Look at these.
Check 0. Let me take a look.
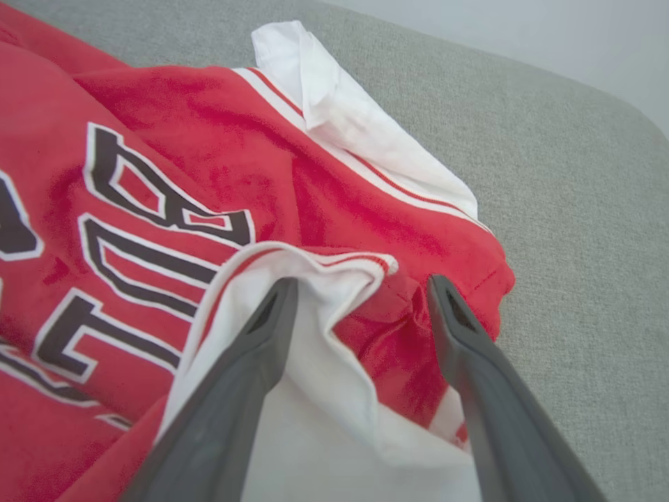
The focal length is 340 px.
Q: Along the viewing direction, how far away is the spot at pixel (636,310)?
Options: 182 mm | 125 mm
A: 182 mm
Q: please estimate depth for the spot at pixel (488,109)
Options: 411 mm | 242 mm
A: 242 mm
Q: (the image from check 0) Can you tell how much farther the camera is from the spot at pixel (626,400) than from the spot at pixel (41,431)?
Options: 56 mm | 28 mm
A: 56 mm
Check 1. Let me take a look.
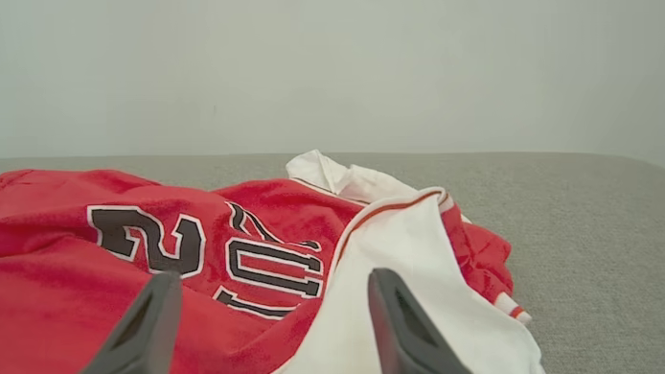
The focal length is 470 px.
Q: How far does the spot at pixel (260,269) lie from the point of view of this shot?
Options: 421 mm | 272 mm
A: 272 mm
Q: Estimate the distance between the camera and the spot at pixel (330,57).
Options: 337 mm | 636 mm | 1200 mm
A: 636 mm
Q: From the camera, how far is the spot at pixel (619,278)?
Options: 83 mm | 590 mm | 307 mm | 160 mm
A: 307 mm
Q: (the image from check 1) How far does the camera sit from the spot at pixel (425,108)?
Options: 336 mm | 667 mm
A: 667 mm
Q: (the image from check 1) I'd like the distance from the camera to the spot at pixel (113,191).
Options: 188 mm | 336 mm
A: 336 mm
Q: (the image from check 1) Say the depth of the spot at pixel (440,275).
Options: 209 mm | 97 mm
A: 209 mm
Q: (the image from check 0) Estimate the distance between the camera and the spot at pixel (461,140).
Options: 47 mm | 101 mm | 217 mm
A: 217 mm
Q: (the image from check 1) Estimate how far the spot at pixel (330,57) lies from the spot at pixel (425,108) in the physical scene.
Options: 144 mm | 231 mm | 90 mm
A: 144 mm
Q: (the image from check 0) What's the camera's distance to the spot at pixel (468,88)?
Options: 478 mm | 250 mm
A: 250 mm
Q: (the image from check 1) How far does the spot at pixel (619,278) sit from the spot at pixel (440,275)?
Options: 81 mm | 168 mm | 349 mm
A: 168 mm
